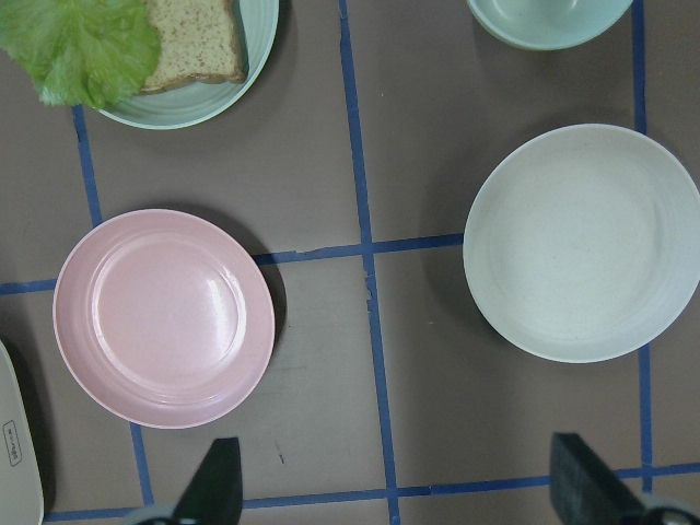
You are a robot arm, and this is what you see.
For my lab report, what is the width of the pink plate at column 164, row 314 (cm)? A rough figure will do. 20 centimetres.
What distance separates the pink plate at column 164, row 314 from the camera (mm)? 476 millimetres.
